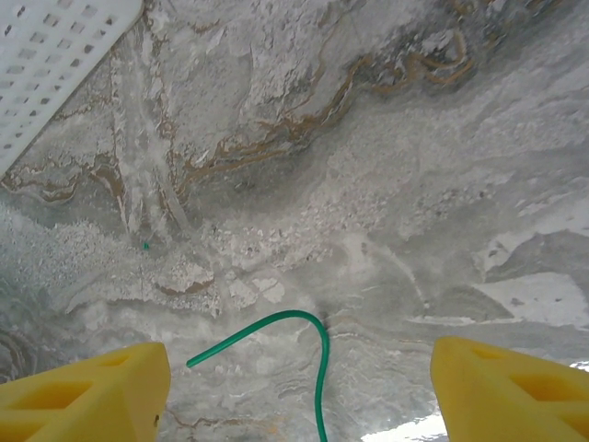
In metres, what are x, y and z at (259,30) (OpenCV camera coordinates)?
(-0.017, -0.090, 0.169)

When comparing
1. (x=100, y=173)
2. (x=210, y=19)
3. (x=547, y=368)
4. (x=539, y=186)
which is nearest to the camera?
(x=547, y=368)

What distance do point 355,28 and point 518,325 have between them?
136 mm

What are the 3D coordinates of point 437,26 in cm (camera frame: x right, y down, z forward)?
(5.6, -7.7, 14.0)

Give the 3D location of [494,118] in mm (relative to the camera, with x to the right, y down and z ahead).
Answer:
(75, -39, 134)

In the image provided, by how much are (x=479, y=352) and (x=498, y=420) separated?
0.018 meters

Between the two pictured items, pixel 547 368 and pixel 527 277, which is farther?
pixel 527 277

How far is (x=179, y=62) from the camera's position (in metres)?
0.187

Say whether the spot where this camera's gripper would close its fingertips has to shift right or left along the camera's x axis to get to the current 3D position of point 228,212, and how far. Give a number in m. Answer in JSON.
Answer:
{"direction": "left", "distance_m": 0.035}

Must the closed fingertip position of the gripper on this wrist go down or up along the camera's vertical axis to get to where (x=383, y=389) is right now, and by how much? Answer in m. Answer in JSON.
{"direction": "down", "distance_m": 0.037}

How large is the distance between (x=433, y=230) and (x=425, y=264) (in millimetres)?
14

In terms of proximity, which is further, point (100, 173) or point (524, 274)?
point (100, 173)

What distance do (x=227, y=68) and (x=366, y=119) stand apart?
0.075m

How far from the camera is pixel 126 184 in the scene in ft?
0.675

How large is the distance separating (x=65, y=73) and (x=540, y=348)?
0.254 m

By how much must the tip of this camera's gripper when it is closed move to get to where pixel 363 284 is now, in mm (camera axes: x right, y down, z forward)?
(28, -8, 63)

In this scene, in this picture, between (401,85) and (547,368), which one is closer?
(547,368)

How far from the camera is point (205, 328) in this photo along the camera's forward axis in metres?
0.189

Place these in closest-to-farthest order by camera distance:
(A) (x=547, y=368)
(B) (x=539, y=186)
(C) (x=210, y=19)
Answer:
(A) (x=547, y=368), (B) (x=539, y=186), (C) (x=210, y=19)

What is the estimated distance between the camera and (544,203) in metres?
0.129

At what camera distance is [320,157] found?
0.527 feet

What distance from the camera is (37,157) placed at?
235mm

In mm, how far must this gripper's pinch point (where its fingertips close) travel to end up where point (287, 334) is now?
80

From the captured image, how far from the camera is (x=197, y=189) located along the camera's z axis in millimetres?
187

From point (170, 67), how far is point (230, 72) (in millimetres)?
38

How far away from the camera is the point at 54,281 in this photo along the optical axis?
0.234m

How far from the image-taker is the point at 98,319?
220 millimetres
